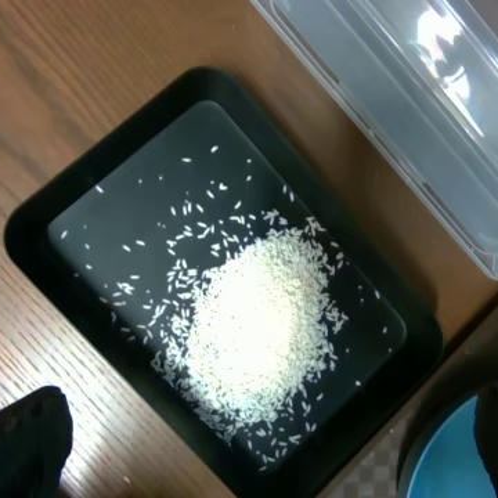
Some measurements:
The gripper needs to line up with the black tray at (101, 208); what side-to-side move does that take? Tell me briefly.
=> It comes to 12.2cm left.
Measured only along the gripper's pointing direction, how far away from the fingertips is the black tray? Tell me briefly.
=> The black tray: 23.5cm.
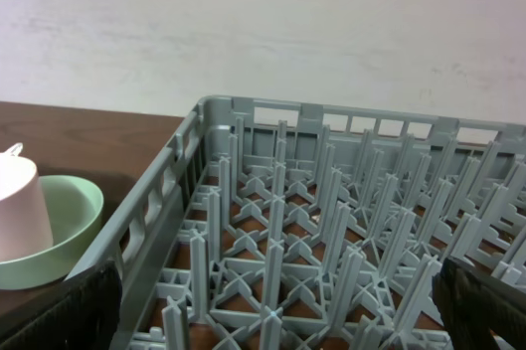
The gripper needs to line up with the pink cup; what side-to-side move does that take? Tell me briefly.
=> It comes to 20.4cm left.
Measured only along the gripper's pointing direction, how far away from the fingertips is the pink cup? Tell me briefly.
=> The pink cup: 12.7cm.
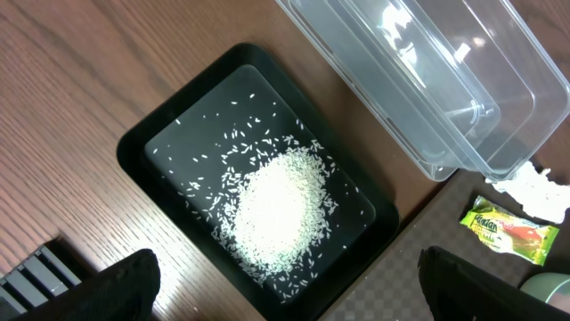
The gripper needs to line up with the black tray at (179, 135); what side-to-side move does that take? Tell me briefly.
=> It comes to 12.2cm left.
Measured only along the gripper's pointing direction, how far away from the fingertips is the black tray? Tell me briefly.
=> The black tray: 23.5cm.
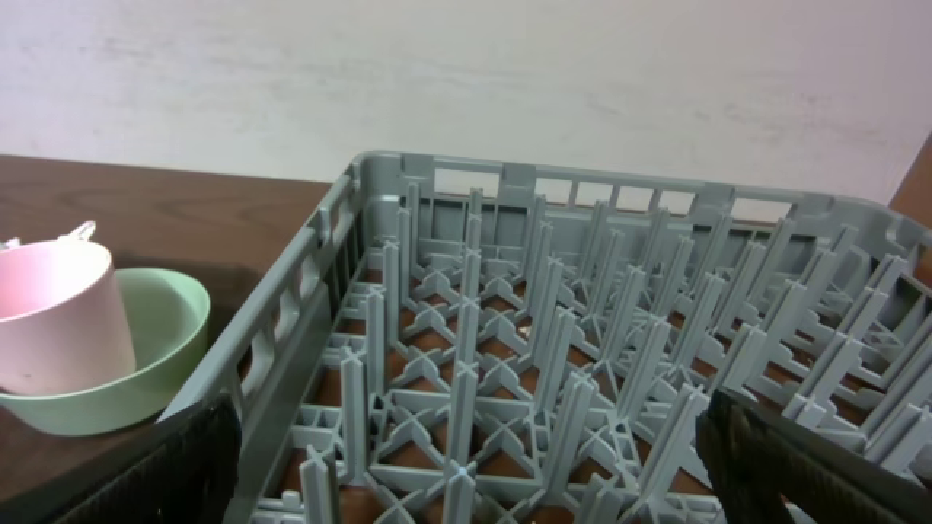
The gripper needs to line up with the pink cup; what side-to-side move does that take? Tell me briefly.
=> It comes to 20.2cm left.
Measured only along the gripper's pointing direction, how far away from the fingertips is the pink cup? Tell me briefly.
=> The pink cup: 12.6cm.
